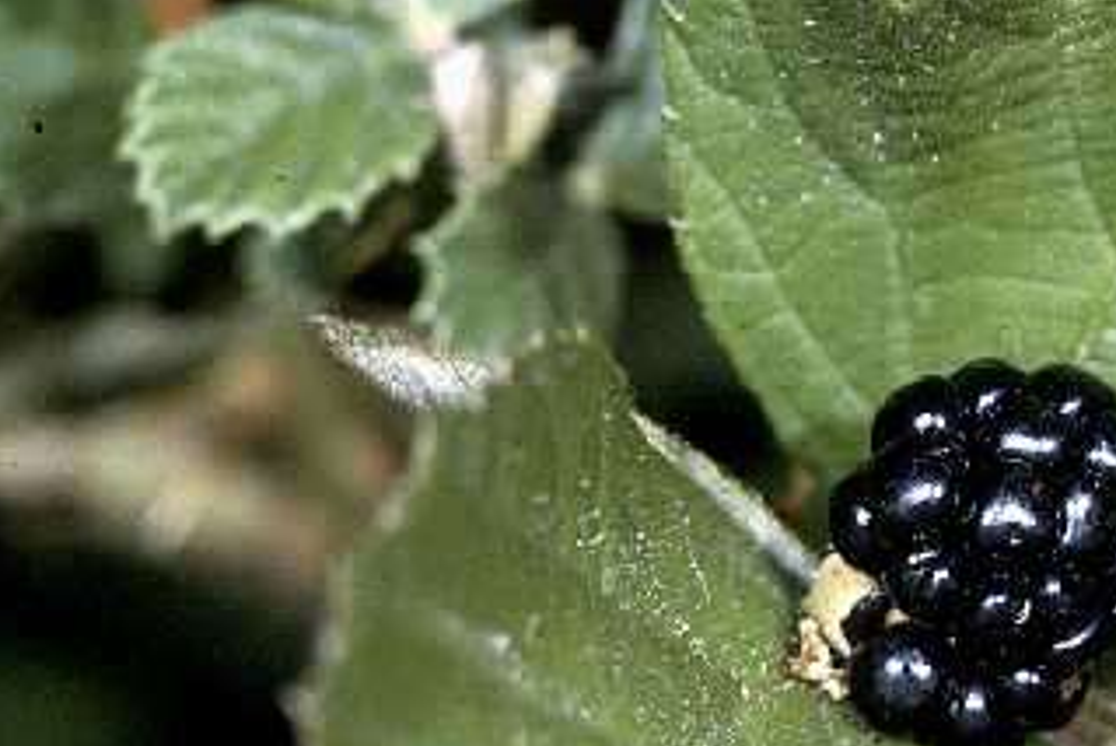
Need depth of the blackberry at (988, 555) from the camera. 19.9 cm
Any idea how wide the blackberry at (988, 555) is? 1.7 cm
